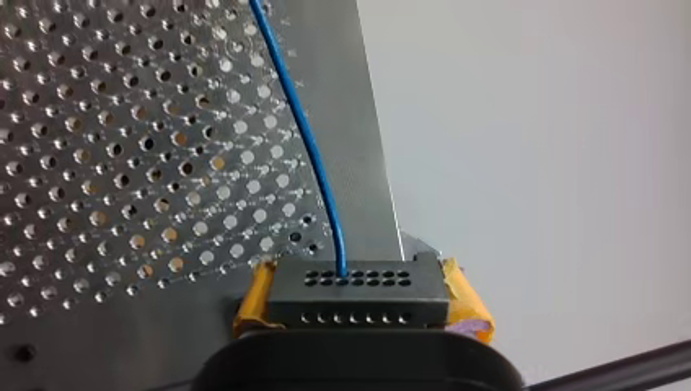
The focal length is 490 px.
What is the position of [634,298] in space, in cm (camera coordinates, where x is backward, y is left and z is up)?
(-42.1, -24.5, -7.7)

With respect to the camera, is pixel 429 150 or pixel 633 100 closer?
pixel 429 150

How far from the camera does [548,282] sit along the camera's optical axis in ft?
1.33

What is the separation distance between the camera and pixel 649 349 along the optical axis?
0.43 meters

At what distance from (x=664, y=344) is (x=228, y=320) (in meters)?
0.38

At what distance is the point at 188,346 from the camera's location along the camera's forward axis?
330 mm

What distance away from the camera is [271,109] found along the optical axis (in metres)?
0.33

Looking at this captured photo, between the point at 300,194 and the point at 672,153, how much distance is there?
0.32 m

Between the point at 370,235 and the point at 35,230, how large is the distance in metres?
0.22

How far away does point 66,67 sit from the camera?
304mm

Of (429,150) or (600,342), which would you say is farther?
(600,342)

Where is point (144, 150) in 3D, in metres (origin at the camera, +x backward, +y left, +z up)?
(-0.315, 0.130, 0.038)

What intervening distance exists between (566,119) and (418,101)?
12.4 centimetres

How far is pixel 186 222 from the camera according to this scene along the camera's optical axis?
323 millimetres

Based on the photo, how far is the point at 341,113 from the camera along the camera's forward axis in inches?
13.13

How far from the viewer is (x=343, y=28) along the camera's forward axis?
1.080 ft

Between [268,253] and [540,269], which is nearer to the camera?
[268,253]
